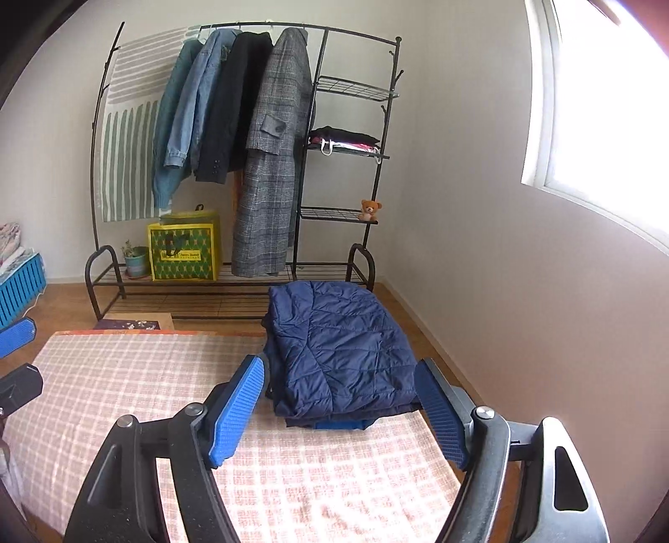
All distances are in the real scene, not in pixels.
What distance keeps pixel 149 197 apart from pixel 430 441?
54.45 inches

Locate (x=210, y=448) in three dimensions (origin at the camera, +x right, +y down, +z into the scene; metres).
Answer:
(-0.038, 0.048, 0.059)

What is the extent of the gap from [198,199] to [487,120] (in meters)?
1.485

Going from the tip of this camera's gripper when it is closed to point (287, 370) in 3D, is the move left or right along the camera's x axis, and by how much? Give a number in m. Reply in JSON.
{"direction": "left", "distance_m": 0.091}

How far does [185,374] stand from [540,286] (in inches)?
45.16

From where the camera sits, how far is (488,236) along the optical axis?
0.963 m

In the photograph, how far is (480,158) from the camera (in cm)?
94.1

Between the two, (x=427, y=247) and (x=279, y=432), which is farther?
(x=427, y=247)

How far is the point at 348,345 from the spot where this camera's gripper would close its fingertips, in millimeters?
400

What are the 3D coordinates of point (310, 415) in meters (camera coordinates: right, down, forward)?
(-0.046, 0.218, 0.405)

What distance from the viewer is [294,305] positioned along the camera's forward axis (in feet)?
1.851

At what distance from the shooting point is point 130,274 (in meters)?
1.011

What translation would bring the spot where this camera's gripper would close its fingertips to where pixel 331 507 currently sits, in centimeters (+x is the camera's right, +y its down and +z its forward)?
(-1.0, 34.7, 20.0)

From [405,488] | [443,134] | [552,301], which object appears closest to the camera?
[405,488]

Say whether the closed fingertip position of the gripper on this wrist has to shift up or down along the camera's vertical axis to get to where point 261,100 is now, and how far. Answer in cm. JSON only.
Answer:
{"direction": "up", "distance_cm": 69.1}

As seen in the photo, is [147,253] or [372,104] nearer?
[147,253]

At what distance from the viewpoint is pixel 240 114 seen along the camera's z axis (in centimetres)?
73.6

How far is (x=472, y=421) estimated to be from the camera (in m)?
0.069

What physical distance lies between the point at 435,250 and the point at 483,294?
0.421 m

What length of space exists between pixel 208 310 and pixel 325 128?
1088 mm

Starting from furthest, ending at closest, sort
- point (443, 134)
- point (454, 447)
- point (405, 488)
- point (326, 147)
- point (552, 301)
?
point (443, 134) → point (326, 147) → point (552, 301) → point (405, 488) → point (454, 447)

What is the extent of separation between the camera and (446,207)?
1217 mm

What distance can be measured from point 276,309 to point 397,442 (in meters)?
0.395

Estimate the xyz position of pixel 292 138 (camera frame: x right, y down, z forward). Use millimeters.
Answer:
(-175, -592, 880)

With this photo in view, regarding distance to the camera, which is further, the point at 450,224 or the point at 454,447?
the point at 450,224

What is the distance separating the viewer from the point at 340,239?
1.647m

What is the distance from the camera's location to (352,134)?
3.170 ft
